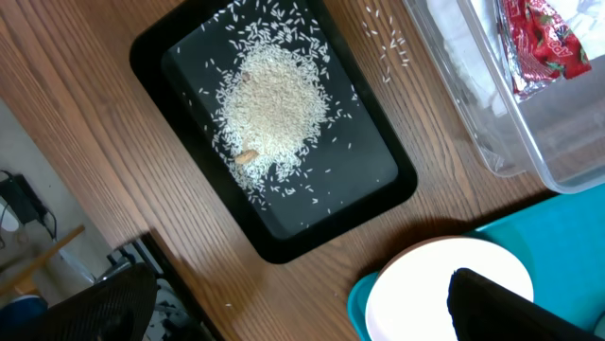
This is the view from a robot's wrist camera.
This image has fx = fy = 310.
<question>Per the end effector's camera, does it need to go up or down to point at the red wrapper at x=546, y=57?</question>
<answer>up</answer>
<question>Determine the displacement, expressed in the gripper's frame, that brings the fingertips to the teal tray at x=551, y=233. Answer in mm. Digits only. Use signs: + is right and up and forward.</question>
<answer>[283, -143, 210]</answer>
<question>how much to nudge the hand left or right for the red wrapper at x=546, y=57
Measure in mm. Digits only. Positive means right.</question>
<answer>208</answer>
